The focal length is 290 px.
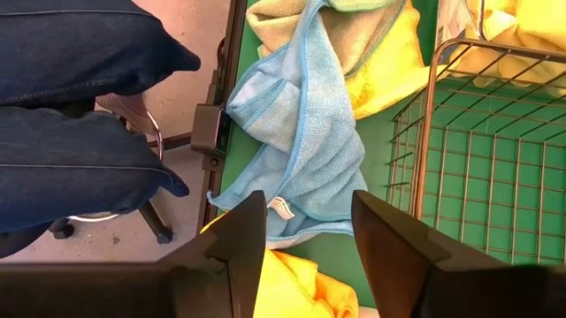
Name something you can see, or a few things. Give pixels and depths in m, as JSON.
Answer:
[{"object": "blue towel", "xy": [296, 146], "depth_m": 0.243}]

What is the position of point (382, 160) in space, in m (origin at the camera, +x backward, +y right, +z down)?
(-0.326, 0.115, 0.001)

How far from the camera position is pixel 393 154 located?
1.074 ft

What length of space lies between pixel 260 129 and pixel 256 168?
2.73 inches

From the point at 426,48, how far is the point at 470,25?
0.312 feet

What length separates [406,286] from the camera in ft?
0.230

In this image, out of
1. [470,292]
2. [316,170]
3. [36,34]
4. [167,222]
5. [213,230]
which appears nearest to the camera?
[470,292]

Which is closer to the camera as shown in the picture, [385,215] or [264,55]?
[385,215]

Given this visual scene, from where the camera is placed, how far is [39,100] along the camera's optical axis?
447mm

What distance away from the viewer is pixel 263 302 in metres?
0.263

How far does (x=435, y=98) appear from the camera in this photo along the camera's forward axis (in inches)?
13.06

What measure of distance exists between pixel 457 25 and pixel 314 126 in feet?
0.576

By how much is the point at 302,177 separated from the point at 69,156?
1.211 feet

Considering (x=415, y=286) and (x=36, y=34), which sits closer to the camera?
(x=415, y=286)

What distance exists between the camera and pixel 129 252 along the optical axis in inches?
44.02

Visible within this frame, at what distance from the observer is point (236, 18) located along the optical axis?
1.128 ft

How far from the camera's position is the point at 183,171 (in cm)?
115.0

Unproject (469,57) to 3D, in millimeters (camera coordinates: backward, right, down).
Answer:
(-280, 185, -100)
